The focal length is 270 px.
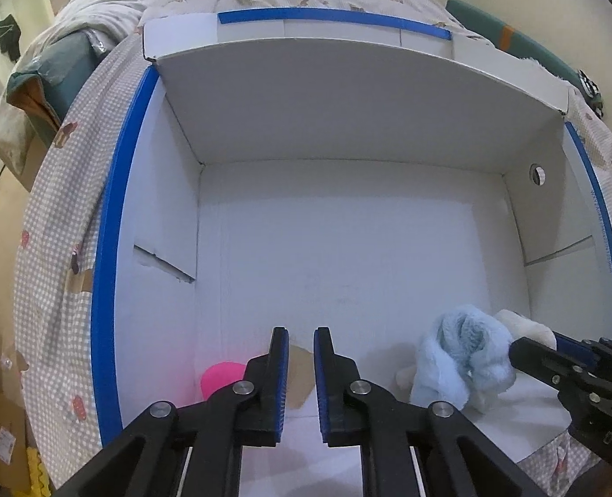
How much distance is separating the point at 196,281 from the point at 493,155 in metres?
0.307

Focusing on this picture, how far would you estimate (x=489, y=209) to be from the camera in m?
0.236

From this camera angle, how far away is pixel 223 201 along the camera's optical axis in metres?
0.223

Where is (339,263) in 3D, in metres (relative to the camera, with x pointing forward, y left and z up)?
(0.212, -0.026, -0.012)

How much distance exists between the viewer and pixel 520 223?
23.0 centimetres

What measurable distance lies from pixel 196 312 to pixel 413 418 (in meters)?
0.175

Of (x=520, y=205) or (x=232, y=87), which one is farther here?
(x=520, y=205)

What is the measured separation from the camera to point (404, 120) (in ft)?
0.617

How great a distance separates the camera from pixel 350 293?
0.205m

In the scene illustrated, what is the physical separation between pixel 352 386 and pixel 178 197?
0.164m

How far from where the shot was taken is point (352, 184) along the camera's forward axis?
9.17 inches

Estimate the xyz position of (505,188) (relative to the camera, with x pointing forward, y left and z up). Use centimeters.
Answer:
(24.5, -23.1, 7.3)

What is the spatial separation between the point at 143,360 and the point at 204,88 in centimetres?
16.4

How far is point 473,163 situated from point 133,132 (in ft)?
0.968

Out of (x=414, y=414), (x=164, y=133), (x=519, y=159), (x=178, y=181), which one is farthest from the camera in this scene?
(x=519, y=159)

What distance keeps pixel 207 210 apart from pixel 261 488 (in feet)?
0.759

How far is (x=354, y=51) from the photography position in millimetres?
129

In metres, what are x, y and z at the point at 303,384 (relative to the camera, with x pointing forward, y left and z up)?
(0.174, 0.002, -0.096)

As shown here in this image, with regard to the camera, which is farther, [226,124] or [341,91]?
[226,124]

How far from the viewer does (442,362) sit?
13.4cm

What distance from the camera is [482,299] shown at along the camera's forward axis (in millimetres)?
209

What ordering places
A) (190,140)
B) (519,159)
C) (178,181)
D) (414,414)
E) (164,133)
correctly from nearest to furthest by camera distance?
1. (414,414)
2. (164,133)
3. (178,181)
4. (190,140)
5. (519,159)
